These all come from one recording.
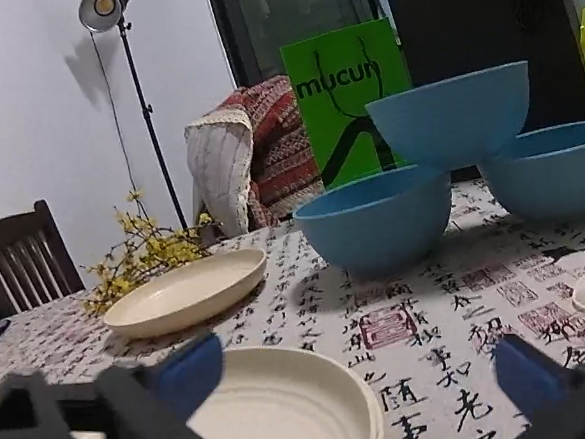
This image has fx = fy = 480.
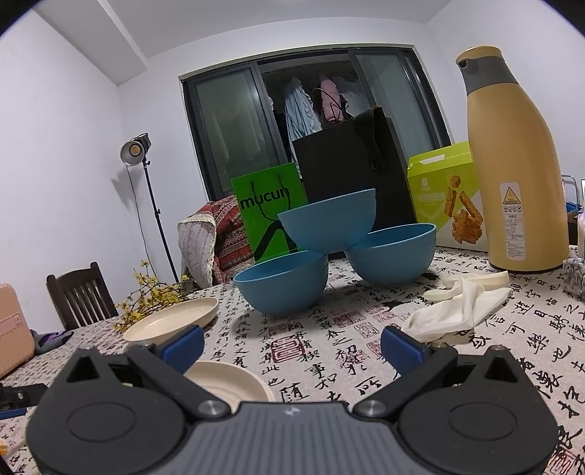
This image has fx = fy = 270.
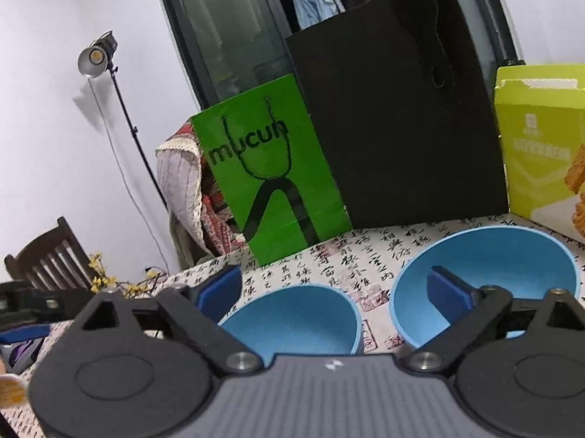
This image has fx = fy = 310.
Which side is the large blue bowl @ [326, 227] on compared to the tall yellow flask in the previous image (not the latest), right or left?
Left
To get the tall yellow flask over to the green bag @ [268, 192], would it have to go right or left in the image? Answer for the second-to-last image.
Left
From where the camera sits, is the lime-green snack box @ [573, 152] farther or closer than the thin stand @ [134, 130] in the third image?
Closer
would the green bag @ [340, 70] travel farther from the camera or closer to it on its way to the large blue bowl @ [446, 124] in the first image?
Closer
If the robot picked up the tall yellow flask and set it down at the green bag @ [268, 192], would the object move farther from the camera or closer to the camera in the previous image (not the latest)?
Farther
